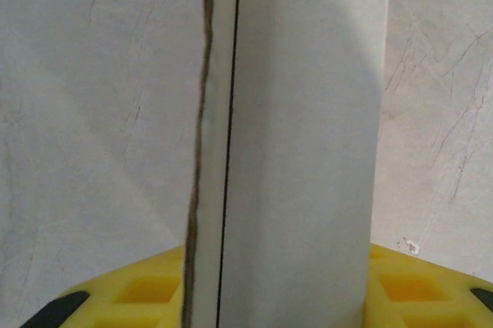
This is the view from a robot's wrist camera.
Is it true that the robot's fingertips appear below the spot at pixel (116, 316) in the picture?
No.

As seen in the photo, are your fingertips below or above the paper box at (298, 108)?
The fingertips appear below the paper box at (298, 108) in the photo.

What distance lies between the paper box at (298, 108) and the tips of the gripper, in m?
0.050 m from the fingertips.

